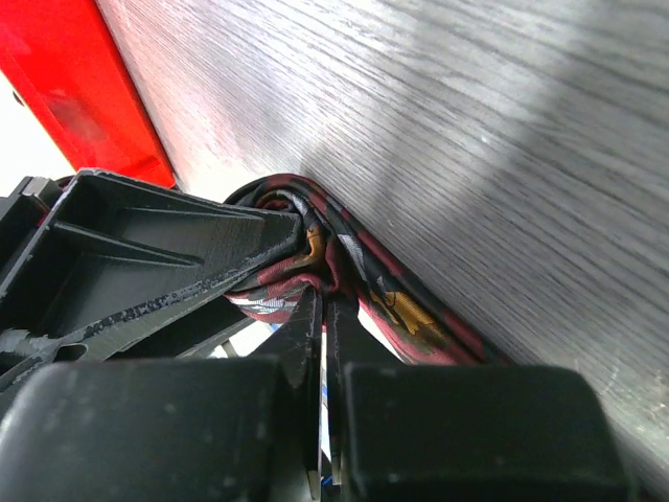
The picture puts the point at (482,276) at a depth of 10 cm.
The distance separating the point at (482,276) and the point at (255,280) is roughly 7 cm.
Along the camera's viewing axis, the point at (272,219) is 15 cm out.
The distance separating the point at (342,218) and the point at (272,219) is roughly 3 cm.
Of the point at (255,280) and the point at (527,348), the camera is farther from the point at (255,280).
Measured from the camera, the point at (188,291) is 13 cm away.
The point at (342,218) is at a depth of 14 cm.
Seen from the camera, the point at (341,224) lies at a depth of 14 cm.
